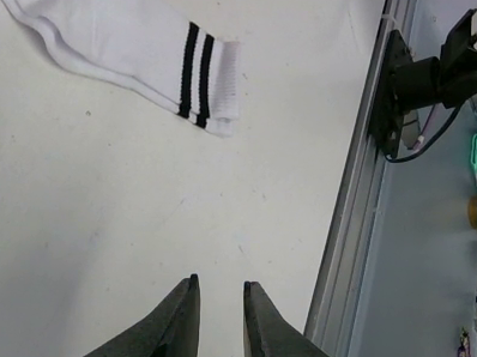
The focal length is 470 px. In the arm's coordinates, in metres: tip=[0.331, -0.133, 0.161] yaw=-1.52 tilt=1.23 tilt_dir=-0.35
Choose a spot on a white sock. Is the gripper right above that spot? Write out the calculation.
White sock: pixel (106, 26)
Where the gripper would land: (19, 297)
Error right in the image ≈ 0.034 m
Error up in the image ≈ 0.173 m
Image right, in the arm's axes = (cos(yaw), sin(yaw)) = (cos(-1.52), sin(-1.52)) = (0.051, -0.999)
Image up, in the arm's axes = (-sin(yaw), cos(yaw)) = (0.999, 0.051)
Move = error right × image right + error up × image up = 0.034 × (0.051, -0.999) + 0.173 × (0.999, 0.051) = (0.175, -0.025) m
Goal = tip + move = (0.331, -0.133) + (0.175, -0.025) = (0.506, -0.158) m
Distance to move = √(0.175² + (-0.025)²) = 0.177 m
Lined up (within 0.02 m)? 0.177 ≥ 0.02, so no
